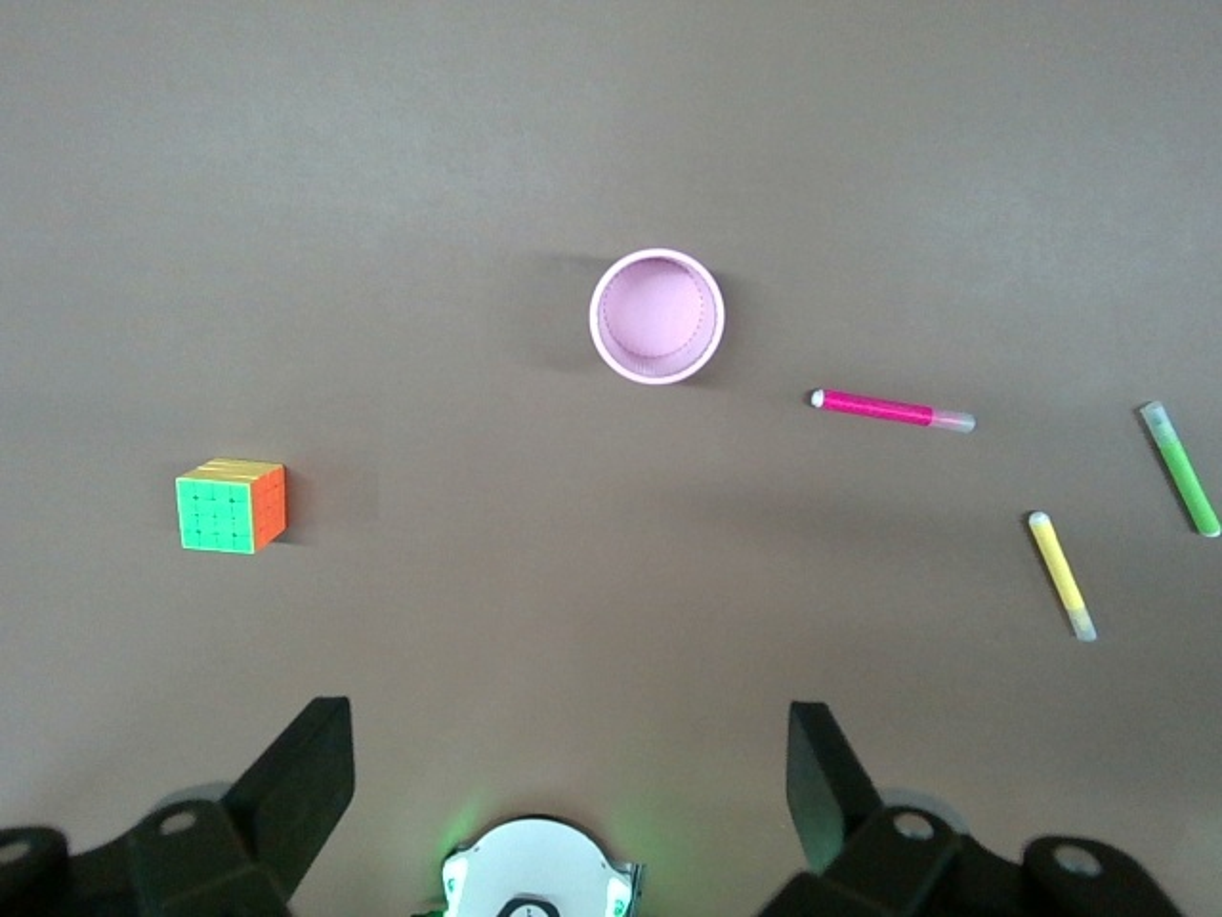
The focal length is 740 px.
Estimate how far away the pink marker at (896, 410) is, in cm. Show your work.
True size ≈ 14.2 cm
Endpoints: (808, 396), (974, 424)
Size in pixels = sqrt((974 - 808)^2 + (424 - 396)^2) = 168 px
Distance from the camera = focal length * true size / size in pixels = 740 * 14.2 / 168 = 62.5 cm
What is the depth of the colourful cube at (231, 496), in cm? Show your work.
True size ≈ 8.0 cm
Endpoints: (231, 459), (231, 553)
Size in pixels = 553 - 459 = 94 px
Distance from the camera = focal length * true size / size in pixels = 740 * 8.0 / 94 = 63.0 cm
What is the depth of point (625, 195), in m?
0.570
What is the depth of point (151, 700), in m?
0.703
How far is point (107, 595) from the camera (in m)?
0.674
